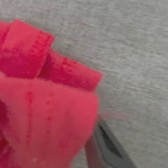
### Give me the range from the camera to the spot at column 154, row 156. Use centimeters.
approx. 14.0 centimeters

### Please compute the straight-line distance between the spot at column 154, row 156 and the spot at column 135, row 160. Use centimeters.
approx. 0.9 centimeters

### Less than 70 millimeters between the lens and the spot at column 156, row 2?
nope

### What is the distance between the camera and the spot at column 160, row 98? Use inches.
approx. 5.5 inches

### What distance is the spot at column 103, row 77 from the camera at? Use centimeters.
approx. 13.8 centimeters

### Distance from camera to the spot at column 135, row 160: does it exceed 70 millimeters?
yep

